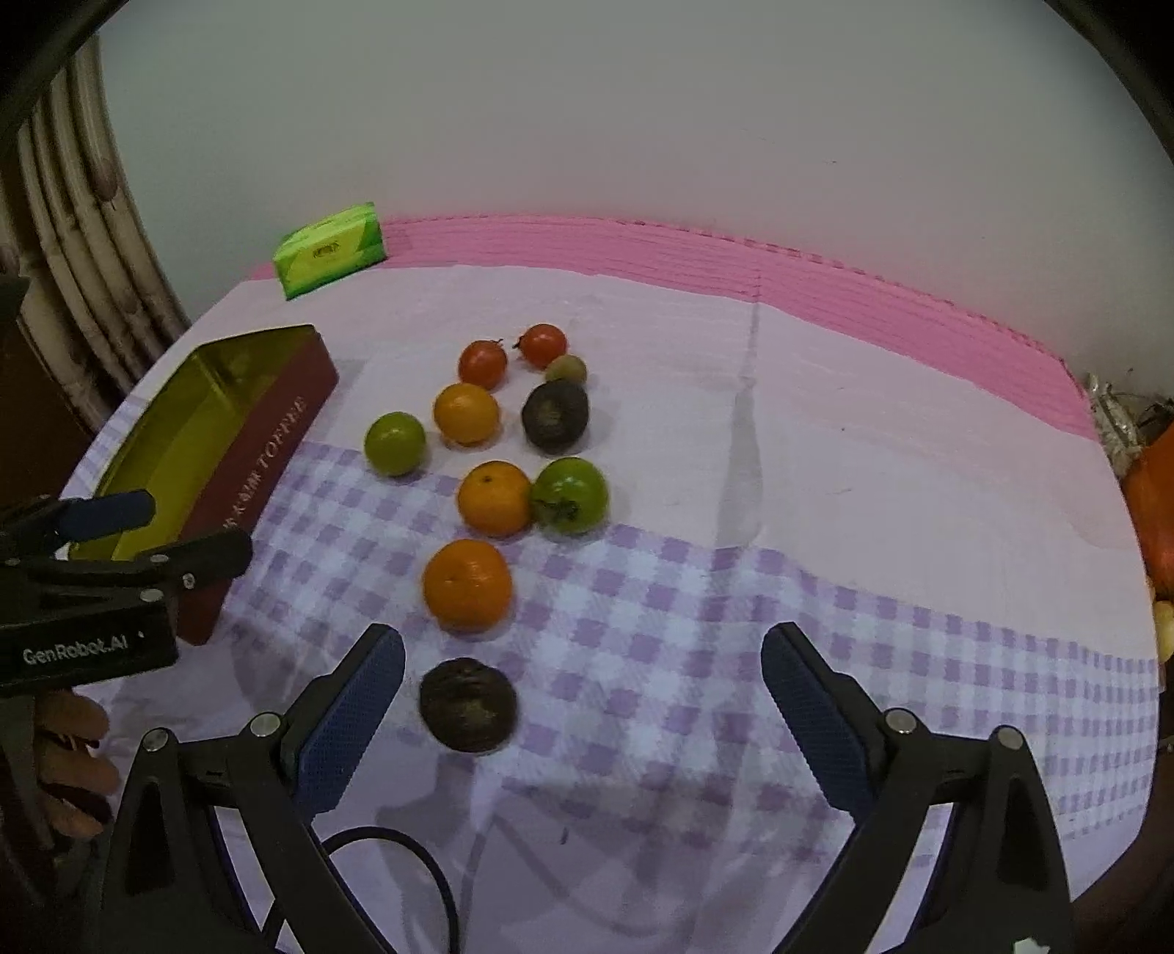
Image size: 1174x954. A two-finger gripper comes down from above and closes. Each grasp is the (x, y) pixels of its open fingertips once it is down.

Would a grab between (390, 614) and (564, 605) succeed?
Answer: Yes

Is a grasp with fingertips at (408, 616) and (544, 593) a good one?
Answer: Yes

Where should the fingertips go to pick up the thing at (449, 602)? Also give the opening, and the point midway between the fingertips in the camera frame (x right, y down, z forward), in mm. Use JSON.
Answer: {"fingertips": [[416, 631], [530, 561]], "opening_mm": 62, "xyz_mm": [-50, 45, 197]}

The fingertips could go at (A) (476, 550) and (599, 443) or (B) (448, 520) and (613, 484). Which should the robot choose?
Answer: B

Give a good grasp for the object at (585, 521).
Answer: [[535, 469], [539, 556]]

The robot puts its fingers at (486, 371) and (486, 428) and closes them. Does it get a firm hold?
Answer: No

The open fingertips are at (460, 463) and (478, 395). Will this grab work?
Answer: Yes

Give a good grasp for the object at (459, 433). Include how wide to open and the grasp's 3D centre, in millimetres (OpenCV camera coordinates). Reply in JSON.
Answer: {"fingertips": [[452, 474], [485, 387]], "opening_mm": 71, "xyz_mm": [-67, -41, 258]}

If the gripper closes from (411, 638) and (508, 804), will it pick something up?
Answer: Yes

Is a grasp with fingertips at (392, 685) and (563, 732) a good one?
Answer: Yes

